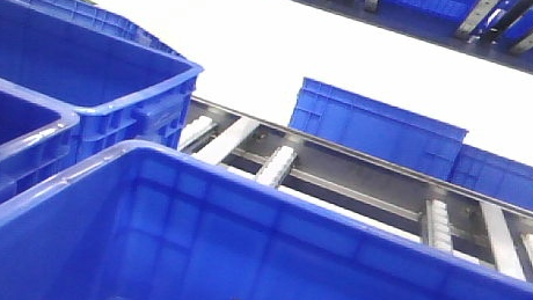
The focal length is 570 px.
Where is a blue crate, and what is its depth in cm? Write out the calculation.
Position in the image: (357, 122)
Endpoints: (297, 102), (455, 155)
Apparent size = sqrt((455 - 297)^2 + (155 - 102)^2) = 167 px
Physical size ≈ 42.0 cm
Distance = focal length * physical size / apparent size = 570 * 42.0 / 167 = 143.4 cm
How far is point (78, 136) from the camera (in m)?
0.517
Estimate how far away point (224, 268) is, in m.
0.502
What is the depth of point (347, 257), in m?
0.464
